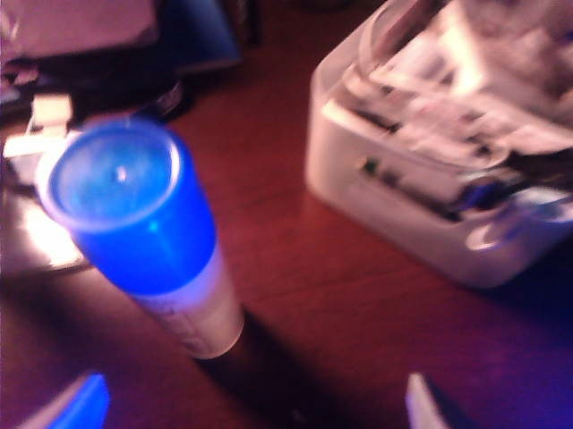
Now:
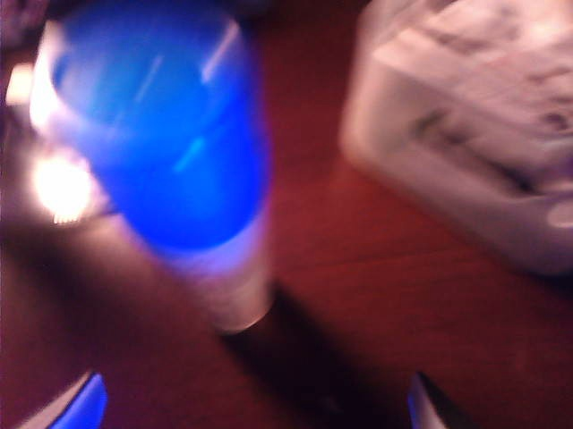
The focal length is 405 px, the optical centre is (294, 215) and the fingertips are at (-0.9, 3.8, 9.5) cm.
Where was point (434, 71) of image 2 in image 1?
[366, 125]
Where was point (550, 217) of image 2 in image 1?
[474, 239]
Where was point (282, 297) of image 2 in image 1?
[253, 323]
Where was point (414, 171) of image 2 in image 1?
[361, 206]
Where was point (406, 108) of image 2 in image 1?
[348, 155]
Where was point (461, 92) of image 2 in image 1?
[388, 141]
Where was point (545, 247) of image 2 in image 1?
[477, 264]
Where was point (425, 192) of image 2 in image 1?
[373, 224]
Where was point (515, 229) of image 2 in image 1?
[448, 251]
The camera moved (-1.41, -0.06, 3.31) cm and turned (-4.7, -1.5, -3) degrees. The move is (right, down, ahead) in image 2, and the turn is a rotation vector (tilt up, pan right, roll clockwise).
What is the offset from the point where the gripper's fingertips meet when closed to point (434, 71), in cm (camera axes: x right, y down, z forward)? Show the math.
Same point in image 1: (366, 125)
Lens distortion: small
With the camera's turn undone = (366, 125) rotated by (4.7, 1.5, 3) degrees = (384, 93)
Shift in x = 384 - 434 = -50 px
Pixels from centre = 384 - 294 = 90 px
Depth = (focal length * move right - pixels from centre * move ahead) / shift = (405 * (-1.41) - 90 * 3.31) / (-50) = (-571.05 - 297.9) / (-50) = -868.95 / (-50) = 17.4 cm
Right of the camera = (x - centre x) * depth / focal length = (434 - 294) * 17.4 / 405 = 6.0 cm
Down from the camera = (y - centre y) * depth / focal length = (71 - 215) * 17.4 / 405 = -6.2 cm
Offset = (right, down, depth) - fingertips = (6.0, -6.2, 17.4) - (-0.9, 3.8, 9.5) = (6.9, -10.0, 7.9) cm
Is that point where the fingertips would close? no
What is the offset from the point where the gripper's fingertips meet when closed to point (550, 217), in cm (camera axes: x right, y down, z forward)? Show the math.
Same point in image 1: (474, 239)
Lens distortion: small
With the camera's turn undone = (474, 239) rotated by (4.7, 1.5, 3) degrees = (486, 216)
Shift in x = 486 - 550 = -64 px
Pixels from centre = 486 - 294 = 192 px
Depth = (focal length * move right - pixels from centre * move ahead) / shift = (405 * (-1.41) - 192 * 3.31) / (-64) = (-571.05 - 635.52) / (-64) = -1206.57 / (-64) = 18.9 cm
Right of the camera = (x - centre x) * depth / focal length = (550 - 294) * 18.9 / 405 = 11.9 cm
Down from the camera = (y - centre y) * depth / focal length = (217 - 215) * 18.9 / 405 = 0.1 cm
Offset = (right, down, depth) - fingertips = (11.9, 0.1, 18.9) - (-0.9, 3.8, 9.5) = (12.8, -3.7, 9.4) cm
Is that point where the fingertips would close? no
